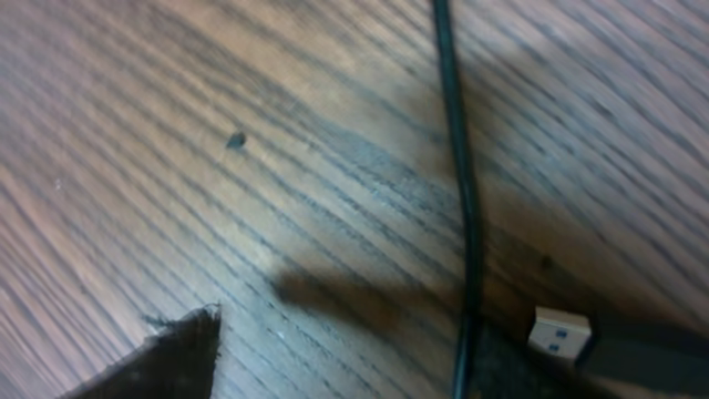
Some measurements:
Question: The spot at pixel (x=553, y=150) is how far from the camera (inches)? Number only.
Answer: 3.5

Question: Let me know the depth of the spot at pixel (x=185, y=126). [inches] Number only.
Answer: 4.5

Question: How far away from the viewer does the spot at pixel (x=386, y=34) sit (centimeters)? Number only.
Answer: 9.6

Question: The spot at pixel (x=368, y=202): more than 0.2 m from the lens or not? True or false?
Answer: False

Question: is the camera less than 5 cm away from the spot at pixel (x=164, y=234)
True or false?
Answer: False

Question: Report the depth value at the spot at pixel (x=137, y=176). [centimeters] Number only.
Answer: 12.2

